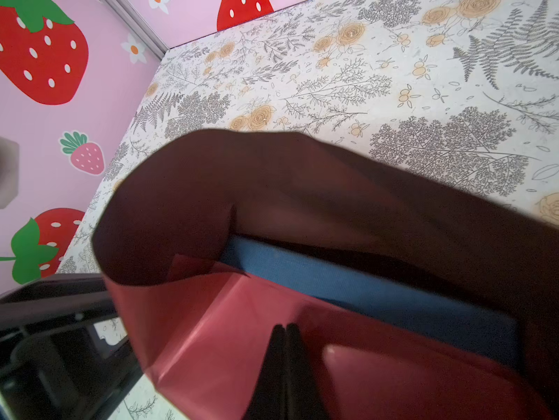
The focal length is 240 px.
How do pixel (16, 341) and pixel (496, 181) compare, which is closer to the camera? pixel (16, 341)
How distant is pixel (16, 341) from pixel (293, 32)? about 46.5 cm
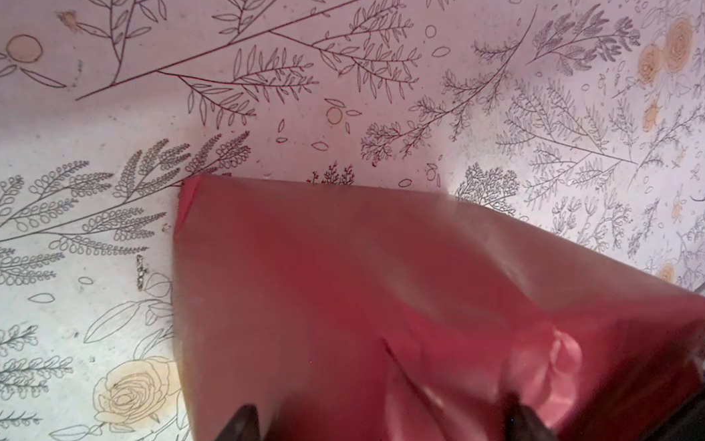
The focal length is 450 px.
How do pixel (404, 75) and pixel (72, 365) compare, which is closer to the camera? pixel (72, 365)
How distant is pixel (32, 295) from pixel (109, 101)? about 6.7 cm
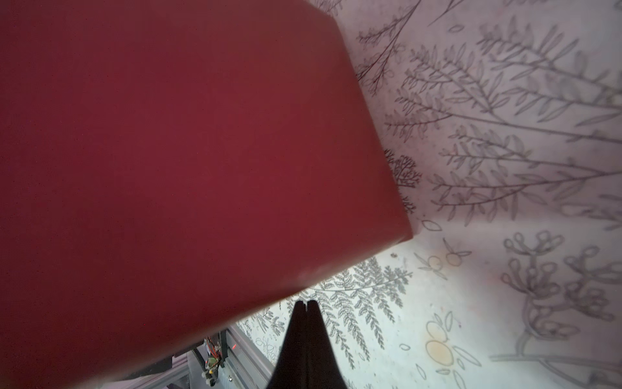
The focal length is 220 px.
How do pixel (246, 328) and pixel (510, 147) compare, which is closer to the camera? pixel (510, 147)
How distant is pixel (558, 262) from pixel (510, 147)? about 4.2 cm
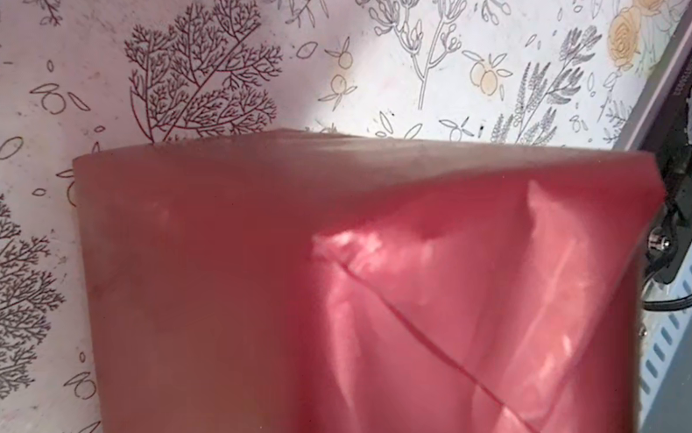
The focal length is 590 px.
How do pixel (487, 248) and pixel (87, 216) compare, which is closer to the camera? pixel (487, 248)
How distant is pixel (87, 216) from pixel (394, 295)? about 12.0 cm
